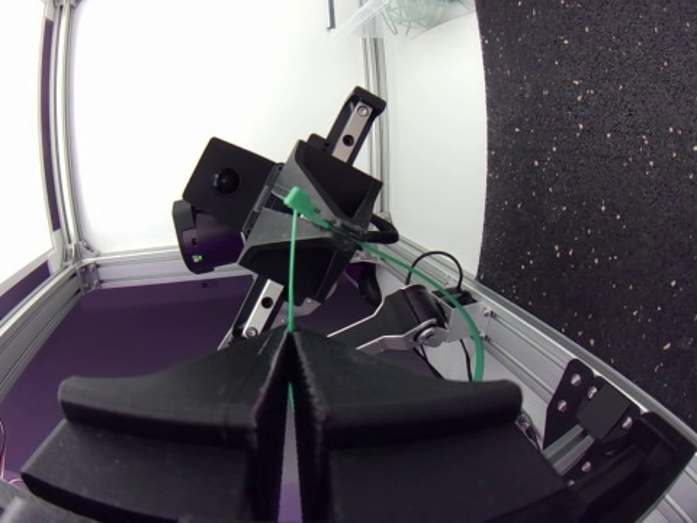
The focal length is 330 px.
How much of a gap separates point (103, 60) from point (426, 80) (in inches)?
27.58

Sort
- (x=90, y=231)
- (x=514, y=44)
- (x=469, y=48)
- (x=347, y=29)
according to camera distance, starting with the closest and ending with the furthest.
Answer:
(x=514, y=44) < (x=469, y=48) < (x=347, y=29) < (x=90, y=231)

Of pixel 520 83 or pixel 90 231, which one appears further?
pixel 90 231

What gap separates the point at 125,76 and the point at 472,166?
0.727 metres

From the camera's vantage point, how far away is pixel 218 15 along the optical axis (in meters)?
0.547

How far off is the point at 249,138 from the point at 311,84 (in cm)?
19.3

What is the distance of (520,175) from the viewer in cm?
38.7

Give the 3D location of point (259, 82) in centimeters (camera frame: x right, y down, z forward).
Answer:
(-18.6, -39.9, 63.6)

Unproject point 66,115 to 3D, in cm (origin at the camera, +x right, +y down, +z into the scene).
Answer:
(-61.0, -32.4, 47.5)

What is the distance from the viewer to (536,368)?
36.4cm

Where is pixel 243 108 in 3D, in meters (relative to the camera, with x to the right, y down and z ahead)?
(-0.223, -0.338, 0.644)

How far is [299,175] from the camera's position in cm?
13.2

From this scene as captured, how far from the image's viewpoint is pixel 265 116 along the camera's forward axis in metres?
0.667

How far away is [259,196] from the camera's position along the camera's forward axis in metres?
0.185

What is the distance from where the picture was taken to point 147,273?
64.4 cm

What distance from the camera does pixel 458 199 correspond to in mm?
542

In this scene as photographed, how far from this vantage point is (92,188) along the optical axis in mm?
567

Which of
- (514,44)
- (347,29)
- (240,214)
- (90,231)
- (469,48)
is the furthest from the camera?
(90,231)

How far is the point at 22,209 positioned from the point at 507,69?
0.860m

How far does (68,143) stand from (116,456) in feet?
2.642

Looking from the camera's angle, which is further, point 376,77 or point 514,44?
point 376,77

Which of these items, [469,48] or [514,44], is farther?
[469,48]

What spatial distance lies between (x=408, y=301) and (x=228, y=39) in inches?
25.76
